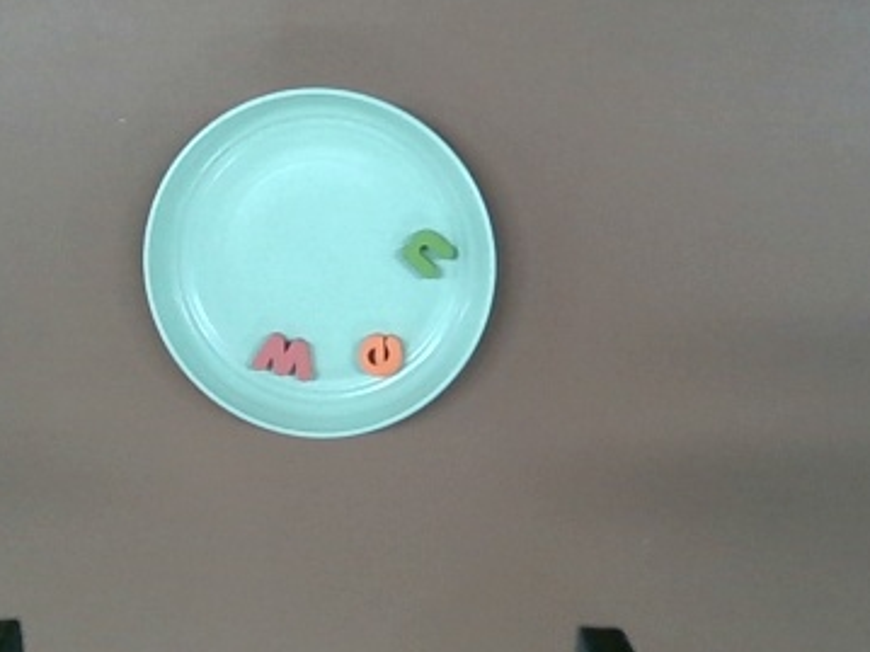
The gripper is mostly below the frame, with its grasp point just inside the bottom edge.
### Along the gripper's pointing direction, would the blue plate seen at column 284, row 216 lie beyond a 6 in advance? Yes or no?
Yes

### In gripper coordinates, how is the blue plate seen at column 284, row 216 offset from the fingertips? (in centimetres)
3.4 cm to the left, 6.7 cm up and 38.7 cm forward.

